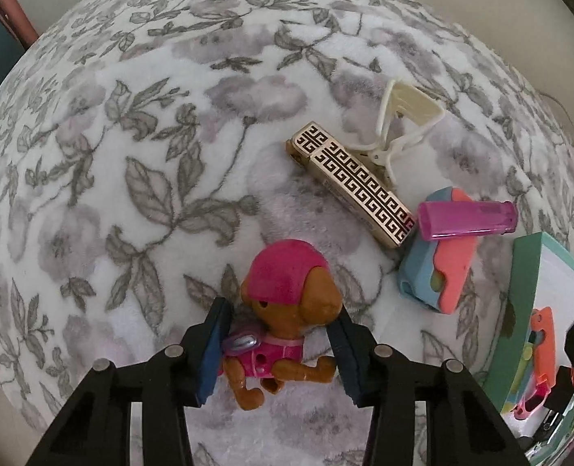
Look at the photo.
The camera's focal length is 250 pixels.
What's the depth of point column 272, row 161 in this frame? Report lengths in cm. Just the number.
13.9
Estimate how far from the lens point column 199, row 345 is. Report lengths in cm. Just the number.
7.9
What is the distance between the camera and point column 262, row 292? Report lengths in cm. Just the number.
9.5
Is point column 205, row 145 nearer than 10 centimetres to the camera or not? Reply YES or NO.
NO
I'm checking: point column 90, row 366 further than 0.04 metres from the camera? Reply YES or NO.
YES
